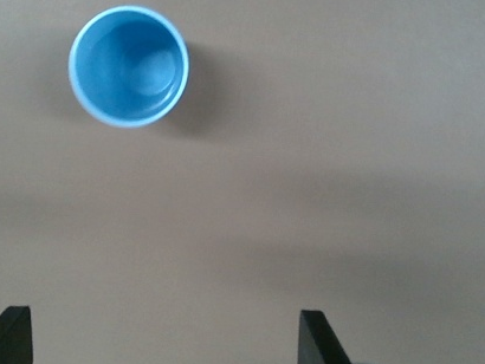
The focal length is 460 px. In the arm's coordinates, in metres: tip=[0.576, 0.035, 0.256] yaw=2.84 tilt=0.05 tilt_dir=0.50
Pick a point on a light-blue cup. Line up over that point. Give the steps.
Light-blue cup: at (129, 56)
Spot straight below the gripper: (194, 176)
Offset right in the picture ≈ -0.055 m
Offset up in the picture ≈ 0.109 m
Picture right, in the arm's axes = (cos(yaw), sin(yaw)) = (cos(2.84), sin(2.84)) = (-0.955, 0.297)
Picture up, in the arm's axes = (-sin(yaw), cos(yaw)) = (-0.297, -0.955)
Move = offset right × picture right + offset up × picture up = -0.055 × (-0.955, 0.297) + 0.109 × (-0.297, -0.955) = (0.020, -0.120) m
Goal = tip + move = (0.576, 0.035) + (0.020, -0.120) = (0.596, -0.085) m
Length of the move = √(0.020² + (-0.120)²) = 0.122 m
Already lined up (within 0.02 m)? 0.122 ≥ 0.02, so no
